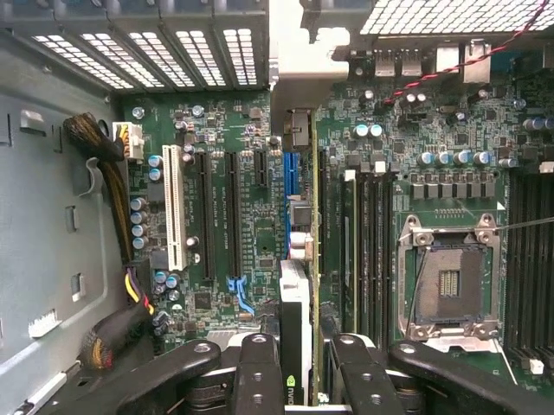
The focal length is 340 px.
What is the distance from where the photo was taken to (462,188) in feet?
0.785

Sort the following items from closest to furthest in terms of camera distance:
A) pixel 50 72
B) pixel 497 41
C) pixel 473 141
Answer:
pixel 50 72, pixel 497 41, pixel 473 141

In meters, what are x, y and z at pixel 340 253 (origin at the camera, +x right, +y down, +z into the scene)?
(0.047, 0.031, 0.247)

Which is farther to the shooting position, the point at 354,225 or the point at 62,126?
the point at 354,225

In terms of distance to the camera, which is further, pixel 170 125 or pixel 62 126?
pixel 170 125

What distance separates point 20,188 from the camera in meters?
0.148

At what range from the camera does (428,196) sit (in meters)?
0.239

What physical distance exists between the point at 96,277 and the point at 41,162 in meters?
0.081

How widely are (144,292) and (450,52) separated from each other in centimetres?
25.2

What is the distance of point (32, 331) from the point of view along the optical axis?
0.153m

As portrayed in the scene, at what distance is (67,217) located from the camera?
0.183m

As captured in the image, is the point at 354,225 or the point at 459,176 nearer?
the point at 354,225

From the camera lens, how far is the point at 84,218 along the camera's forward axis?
0.199m

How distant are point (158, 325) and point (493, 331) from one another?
0.808ft

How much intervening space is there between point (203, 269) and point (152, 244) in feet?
0.136

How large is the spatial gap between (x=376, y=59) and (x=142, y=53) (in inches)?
5.73

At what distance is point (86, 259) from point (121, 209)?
4.4cm

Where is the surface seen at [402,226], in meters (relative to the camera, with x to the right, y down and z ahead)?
(0.092, 0.010, 0.248)

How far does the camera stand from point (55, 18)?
0.130 m

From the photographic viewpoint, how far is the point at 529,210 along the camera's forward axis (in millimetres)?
246

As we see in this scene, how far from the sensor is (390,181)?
0.772ft

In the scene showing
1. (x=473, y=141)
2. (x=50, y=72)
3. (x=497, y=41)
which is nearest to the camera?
(x=50, y=72)

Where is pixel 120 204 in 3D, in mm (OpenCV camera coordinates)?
(-106, -5, 231)
